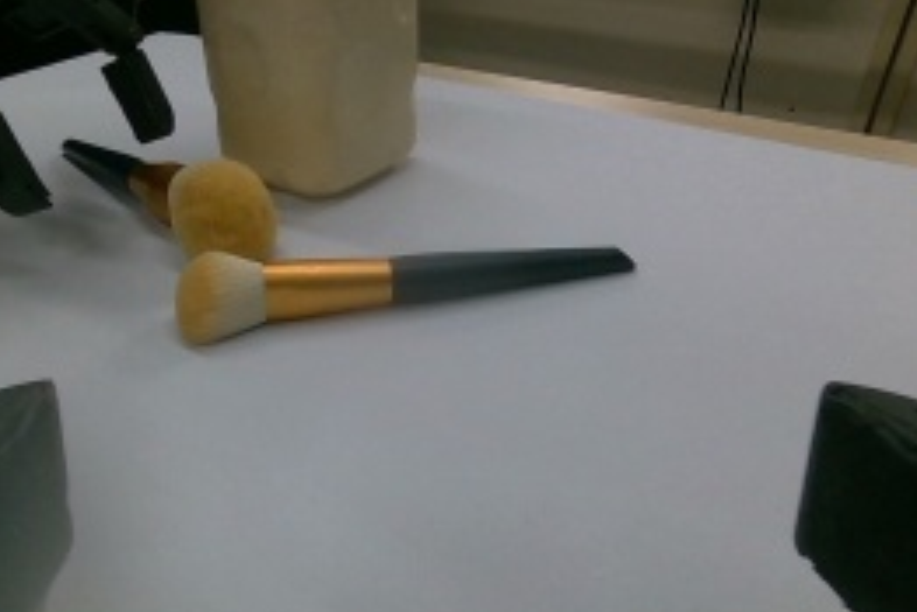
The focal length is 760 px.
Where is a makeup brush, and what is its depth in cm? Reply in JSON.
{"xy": [243, 295], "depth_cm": 26.1}
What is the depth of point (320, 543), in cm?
19.3
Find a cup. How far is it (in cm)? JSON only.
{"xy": [309, 33], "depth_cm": 31.0}
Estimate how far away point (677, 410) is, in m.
0.23
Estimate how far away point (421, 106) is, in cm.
46.4
